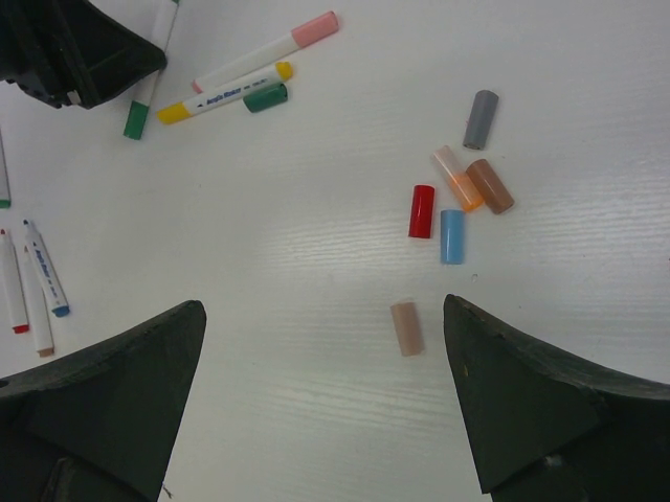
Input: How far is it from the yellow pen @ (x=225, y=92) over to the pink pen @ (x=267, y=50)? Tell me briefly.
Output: Just about 1.7 inches.
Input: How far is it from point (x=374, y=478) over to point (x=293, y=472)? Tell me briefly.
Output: Just about 2.3 inches.
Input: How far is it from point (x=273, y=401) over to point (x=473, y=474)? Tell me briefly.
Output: Just about 5.3 inches.
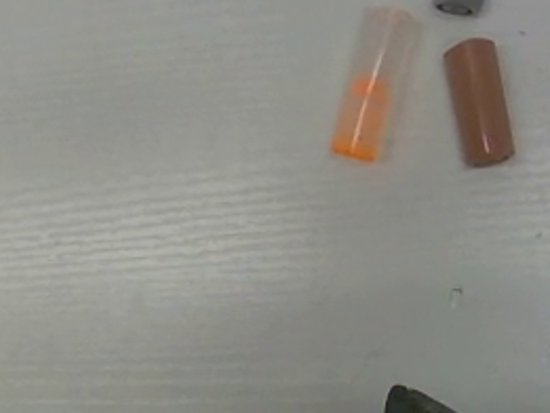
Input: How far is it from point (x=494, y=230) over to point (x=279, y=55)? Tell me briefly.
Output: Just about 3.0 inches.
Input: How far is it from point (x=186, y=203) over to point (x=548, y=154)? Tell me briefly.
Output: Just about 3.8 inches.
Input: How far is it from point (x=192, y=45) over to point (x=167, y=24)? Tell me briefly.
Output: Just about 0.4 inches.
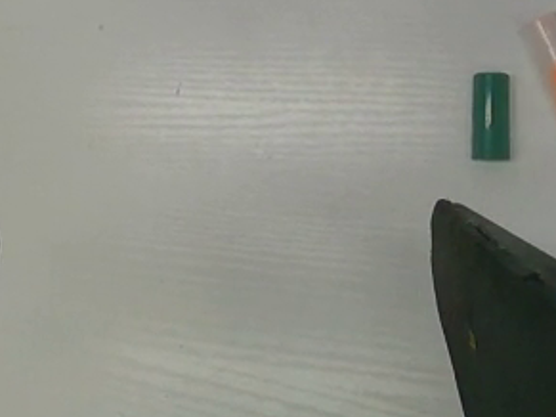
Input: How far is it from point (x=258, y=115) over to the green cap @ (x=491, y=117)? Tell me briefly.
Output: Just about 3.5 inches.
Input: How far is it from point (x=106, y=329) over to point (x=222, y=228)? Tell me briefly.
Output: Just about 2.8 inches.
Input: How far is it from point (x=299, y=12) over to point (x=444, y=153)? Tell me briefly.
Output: Just about 3.1 inches.
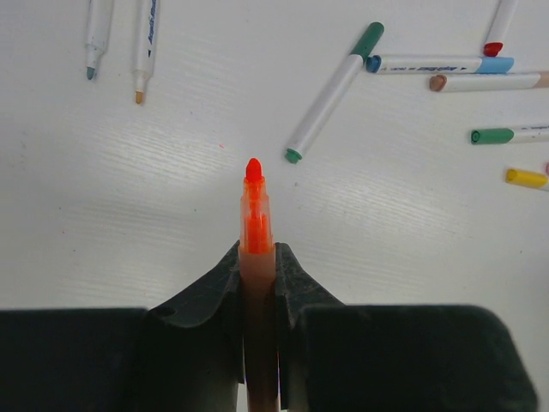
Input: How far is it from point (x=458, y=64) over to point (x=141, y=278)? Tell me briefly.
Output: Just about 11.5 inches.
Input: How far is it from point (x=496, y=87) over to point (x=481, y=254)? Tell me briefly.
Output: Just about 5.5 inches.
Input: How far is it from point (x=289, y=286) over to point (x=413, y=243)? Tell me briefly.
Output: Just about 8.4 inches.
